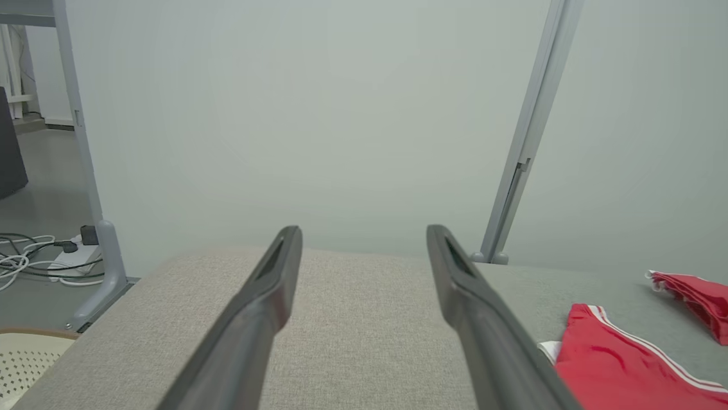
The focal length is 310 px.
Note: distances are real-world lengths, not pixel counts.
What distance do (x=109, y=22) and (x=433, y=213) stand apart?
789 millimetres

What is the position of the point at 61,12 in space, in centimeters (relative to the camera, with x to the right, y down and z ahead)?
(-58.9, -37.5, 59.6)

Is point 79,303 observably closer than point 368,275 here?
No

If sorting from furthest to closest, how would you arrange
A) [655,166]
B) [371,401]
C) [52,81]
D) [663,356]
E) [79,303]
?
[52,81] → [79,303] → [655,166] → [663,356] → [371,401]

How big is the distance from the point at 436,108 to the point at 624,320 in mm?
507

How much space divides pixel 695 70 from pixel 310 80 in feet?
2.863

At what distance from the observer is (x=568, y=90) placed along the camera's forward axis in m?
0.692

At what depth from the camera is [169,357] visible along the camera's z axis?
29.2 cm

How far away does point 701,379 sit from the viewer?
306 millimetres

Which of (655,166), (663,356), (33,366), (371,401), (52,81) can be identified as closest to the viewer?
(371,401)

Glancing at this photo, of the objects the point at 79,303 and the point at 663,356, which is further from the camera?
the point at 79,303

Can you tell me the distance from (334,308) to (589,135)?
0.731 metres

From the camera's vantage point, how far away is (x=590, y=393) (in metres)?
0.249

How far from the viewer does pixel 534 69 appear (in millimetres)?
670

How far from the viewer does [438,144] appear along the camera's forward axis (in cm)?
72.2

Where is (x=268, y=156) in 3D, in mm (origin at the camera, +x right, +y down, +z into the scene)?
(-218, -109, 723)

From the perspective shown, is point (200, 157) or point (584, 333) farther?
point (200, 157)

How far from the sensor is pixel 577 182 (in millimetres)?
770

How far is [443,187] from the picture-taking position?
760 millimetres

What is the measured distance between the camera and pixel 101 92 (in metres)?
0.661

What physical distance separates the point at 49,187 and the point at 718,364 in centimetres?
237.0

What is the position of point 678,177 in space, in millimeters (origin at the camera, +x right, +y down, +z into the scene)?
(812, -71, 762)

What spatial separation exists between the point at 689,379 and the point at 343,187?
2.107 ft
